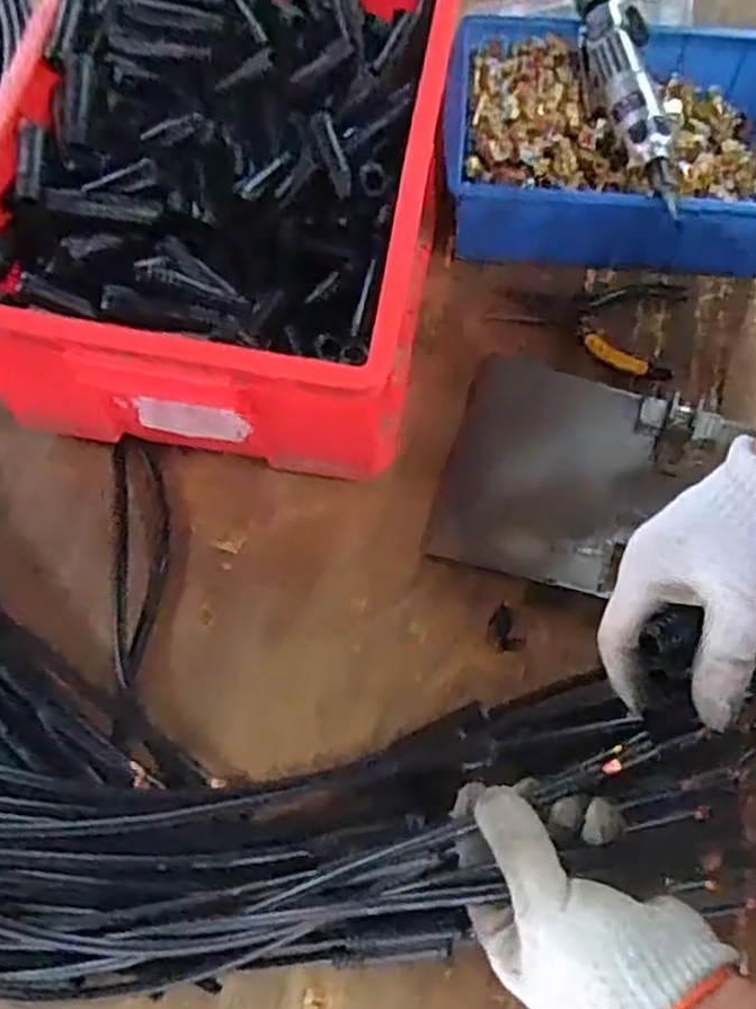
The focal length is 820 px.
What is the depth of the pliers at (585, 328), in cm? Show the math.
Opposite edges: (491, 314), (688, 288)
True span across the view ≈ 17.1 cm
Span in pixels = √((688 - 491)² + (314 - 288)²) = 199 px
Depth = focal length × true span / span in pixels = 820 × 17.1 / 199 = 70.5 cm
